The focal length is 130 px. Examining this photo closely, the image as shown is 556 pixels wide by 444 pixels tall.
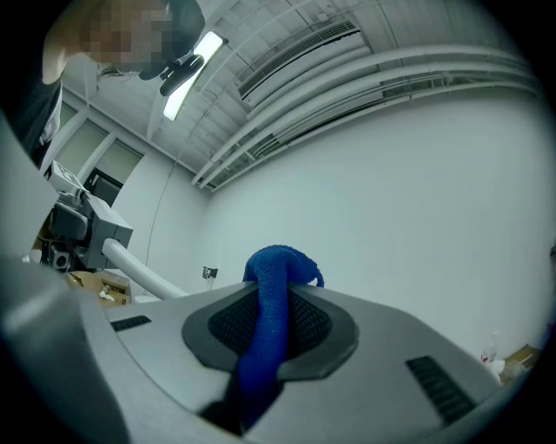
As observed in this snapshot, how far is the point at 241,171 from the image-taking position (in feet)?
6.290

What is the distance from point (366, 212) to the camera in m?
0.670

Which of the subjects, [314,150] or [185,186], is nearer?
[314,150]

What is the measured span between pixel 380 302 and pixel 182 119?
281.7 centimetres

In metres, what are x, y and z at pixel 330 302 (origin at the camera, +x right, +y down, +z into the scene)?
(0.031, 0.049, 0.065)

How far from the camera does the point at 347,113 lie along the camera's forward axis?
101.5 cm

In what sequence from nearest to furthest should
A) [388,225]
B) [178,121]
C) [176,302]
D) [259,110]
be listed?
[176,302], [388,225], [259,110], [178,121]

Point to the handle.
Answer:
[143, 278]

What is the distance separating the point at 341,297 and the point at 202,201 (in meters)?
2.876

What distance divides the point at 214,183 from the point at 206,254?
1.585 m

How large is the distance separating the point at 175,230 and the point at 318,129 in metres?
2.626

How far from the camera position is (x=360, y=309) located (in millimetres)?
60

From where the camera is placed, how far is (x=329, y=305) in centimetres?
6.3

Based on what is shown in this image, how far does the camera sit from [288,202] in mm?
1107

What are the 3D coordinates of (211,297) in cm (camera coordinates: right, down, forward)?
(-4.0, 4.9, 6.9)

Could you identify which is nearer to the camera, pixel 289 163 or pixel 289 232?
pixel 289 232

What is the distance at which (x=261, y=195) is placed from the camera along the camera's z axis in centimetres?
142.1

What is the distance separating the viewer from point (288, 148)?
4.905 ft
